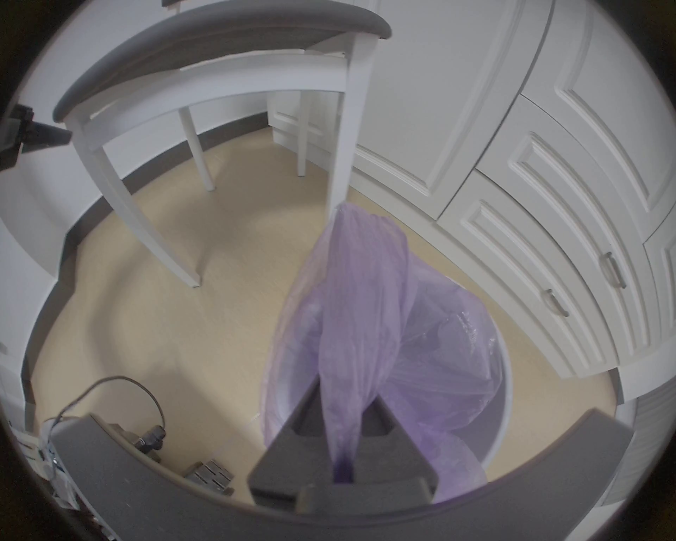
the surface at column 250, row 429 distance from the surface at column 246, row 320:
21.9 cm
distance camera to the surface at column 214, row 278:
39.0 cm
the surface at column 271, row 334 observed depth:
35.2 cm
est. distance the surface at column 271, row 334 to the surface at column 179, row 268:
23.7 cm
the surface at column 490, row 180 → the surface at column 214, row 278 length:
66.1 cm
